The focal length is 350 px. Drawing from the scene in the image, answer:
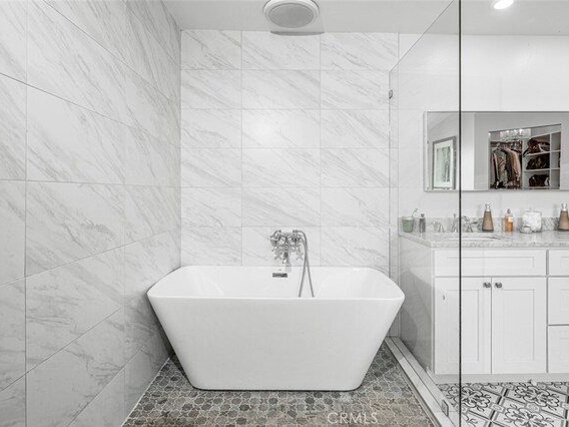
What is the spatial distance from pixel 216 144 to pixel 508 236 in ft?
7.27

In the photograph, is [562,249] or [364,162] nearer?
[562,249]

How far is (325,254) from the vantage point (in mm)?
2766

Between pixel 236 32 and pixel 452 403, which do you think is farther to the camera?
pixel 236 32

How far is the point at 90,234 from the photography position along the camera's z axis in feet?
5.13

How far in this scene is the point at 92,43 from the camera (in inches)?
61.6

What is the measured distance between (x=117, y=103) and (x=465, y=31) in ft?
7.64

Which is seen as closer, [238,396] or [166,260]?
[238,396]

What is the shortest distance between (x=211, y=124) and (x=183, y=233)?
88 cm

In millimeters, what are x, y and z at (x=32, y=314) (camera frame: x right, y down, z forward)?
(-861, 345, 1228)

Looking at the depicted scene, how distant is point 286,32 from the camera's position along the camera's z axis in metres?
2.74

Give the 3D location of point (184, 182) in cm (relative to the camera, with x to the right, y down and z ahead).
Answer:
(-78, -24, 279)

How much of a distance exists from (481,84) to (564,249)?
4.31ft

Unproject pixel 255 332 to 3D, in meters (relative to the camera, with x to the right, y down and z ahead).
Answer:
(-0.15, 0.65, 1.91)

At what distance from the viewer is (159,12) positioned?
2332 millimetres

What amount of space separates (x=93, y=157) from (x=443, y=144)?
68.4 inches

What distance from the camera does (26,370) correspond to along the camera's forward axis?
1.20m

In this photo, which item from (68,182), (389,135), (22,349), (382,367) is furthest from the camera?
(389,135)

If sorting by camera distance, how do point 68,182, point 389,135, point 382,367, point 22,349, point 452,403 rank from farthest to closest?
point 389,135
point 382,367
point 452,403
point 68,182
point 22,349

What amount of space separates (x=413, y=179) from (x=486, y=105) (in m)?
0.91

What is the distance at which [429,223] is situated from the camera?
206 centimetres

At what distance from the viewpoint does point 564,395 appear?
77.6 inches

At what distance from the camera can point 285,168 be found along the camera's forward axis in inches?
109
